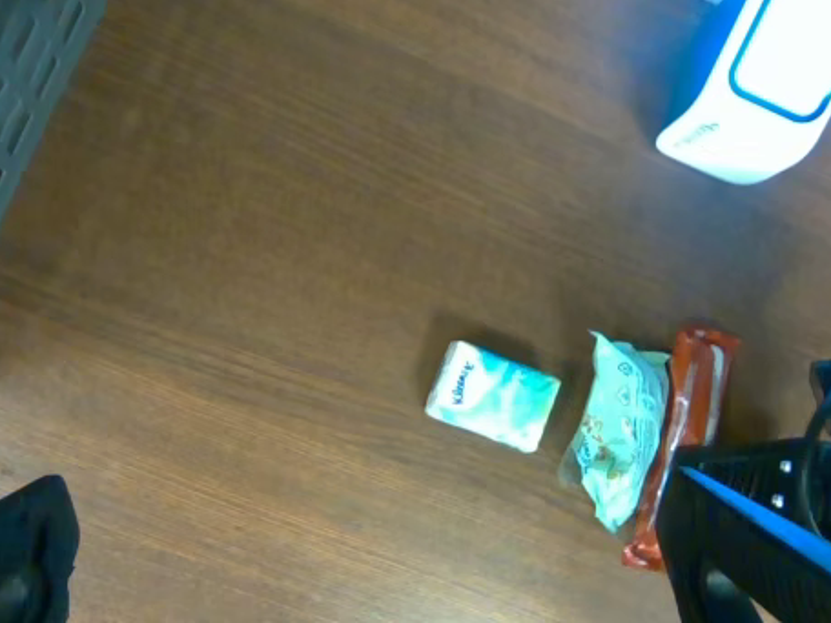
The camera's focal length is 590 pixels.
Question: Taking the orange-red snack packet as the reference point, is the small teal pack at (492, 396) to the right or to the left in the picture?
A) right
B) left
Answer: B)

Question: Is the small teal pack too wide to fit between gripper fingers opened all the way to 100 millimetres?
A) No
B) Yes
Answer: A)

